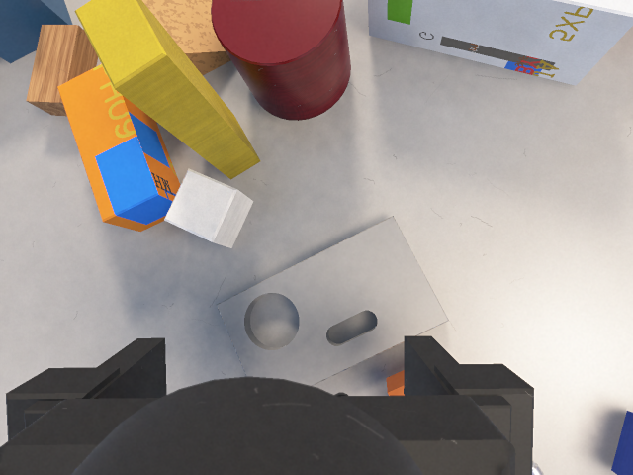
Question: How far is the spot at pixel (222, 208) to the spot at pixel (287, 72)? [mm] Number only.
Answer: 69

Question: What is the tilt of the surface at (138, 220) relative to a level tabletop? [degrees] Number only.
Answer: 90

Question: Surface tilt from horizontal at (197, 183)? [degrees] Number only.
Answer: 0

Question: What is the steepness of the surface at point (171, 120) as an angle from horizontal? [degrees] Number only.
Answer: 90

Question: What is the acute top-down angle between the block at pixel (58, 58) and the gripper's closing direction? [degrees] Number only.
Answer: 83

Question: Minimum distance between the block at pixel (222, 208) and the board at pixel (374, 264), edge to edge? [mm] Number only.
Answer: 25

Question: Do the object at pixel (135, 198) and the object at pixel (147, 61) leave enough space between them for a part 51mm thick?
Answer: Nope

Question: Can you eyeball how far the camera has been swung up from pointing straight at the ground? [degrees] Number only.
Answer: 12

